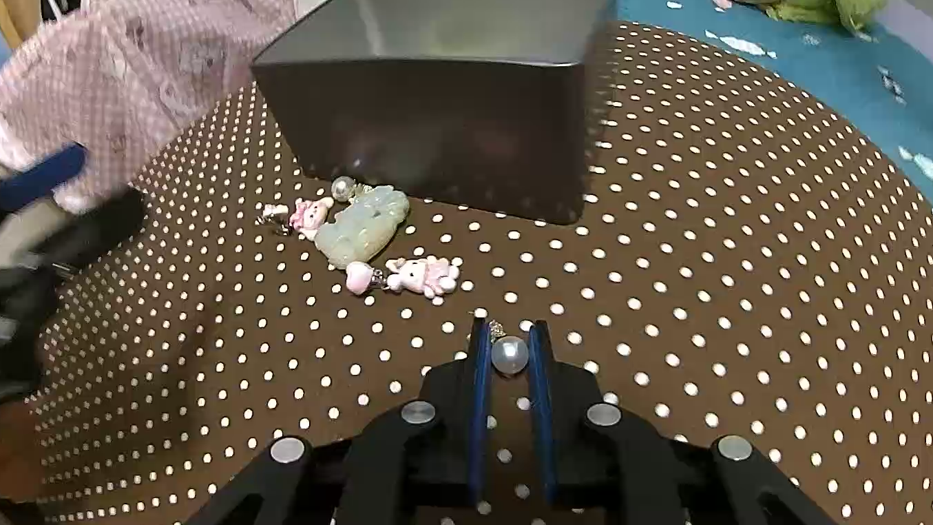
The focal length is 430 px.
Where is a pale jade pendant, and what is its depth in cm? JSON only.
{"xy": [363, 227], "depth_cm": 16.3}
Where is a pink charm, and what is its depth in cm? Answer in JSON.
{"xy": [312, 213], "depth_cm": 17.5}
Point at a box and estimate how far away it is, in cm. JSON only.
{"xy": [439, 109], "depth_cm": 13.7}
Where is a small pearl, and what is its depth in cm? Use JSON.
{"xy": [509, 355], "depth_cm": 12.6}
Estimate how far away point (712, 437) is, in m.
0.106
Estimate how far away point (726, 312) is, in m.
0.131
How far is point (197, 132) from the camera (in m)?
0.253
